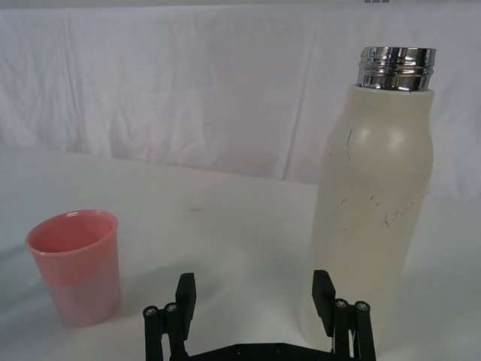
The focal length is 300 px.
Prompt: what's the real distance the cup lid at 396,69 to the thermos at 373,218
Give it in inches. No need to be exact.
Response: approximately 3 in

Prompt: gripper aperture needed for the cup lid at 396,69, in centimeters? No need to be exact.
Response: approximately 2 cm

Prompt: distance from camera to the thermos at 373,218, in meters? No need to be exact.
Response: approximately 0.18 m

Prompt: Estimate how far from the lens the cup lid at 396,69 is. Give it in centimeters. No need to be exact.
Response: approximately 16 cm

